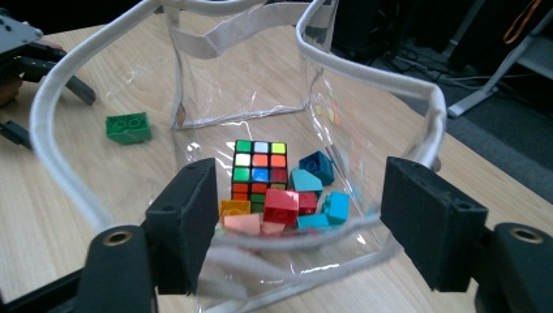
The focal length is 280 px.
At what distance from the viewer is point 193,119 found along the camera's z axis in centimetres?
39.9

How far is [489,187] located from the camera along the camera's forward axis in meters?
0.389

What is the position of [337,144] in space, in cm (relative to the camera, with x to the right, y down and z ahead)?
(8.7, -1.8, 40.6)

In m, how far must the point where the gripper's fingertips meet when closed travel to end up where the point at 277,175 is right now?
0.175

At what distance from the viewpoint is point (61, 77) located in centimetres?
17.5

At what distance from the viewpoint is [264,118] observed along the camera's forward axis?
1.378 feet

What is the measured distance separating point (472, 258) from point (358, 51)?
5.868 feet

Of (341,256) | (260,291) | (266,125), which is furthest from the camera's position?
(266,125)

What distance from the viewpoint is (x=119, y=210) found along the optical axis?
0.300 m

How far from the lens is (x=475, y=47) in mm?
1746

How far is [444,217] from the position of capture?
2.68 inches

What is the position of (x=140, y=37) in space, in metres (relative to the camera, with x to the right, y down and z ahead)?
(-0.247, -0.217, 0.513)

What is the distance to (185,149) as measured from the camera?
36.4 centimetres

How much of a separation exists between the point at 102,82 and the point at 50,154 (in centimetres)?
32.4

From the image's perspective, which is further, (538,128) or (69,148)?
(538,128)

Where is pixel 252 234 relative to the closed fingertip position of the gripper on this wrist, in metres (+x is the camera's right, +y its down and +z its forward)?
(-0.031, 0.066, 0.152)

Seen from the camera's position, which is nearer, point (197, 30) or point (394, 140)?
point (394, 140)

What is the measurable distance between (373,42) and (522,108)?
0.972 metres

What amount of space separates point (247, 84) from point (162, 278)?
1.398 feet

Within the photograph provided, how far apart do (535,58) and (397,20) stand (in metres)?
0.734

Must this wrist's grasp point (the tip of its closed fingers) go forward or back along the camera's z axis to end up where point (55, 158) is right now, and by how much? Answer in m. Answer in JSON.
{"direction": "forward", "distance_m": 0.041}

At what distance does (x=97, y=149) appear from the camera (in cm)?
34.7

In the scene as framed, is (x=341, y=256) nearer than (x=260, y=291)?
No

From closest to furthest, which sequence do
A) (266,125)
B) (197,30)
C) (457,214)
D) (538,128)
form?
(457,214)
(266,125)
(197,30)
(538,128)

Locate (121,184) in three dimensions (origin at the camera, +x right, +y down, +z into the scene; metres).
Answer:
(-0.174, 0.032, 0.320)

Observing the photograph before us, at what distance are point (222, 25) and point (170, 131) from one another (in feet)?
0.585

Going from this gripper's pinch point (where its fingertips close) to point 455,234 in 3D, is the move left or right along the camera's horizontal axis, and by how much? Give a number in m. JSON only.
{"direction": "right", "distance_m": 0.034}
